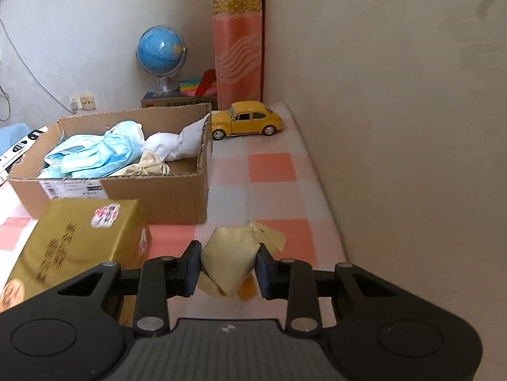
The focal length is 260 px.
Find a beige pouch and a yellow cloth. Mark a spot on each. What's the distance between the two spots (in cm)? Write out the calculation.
Beige pouch: pixel (148, 166), depth ≈ 26.0 cm
Yellow cloth: pixel (228, 263), depth ≈ 13.1 cm
Offset in the image plane ≈ 10.2 cm
Depth offset = 26.0 - 13.1 = 12.9 cm
Straight-line distance = sqrt(offset in the image plane^2 + depth offset^2) = sqrt(10.2^2 + 12.9^2) = 16.4 cm
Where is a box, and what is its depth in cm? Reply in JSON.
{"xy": [122, 193], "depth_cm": 21.9}
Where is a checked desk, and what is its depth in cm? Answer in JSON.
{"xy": [272, 166], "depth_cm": 31.8}
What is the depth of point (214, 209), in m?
0.269
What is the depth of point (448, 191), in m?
0.096
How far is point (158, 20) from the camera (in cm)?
96.8
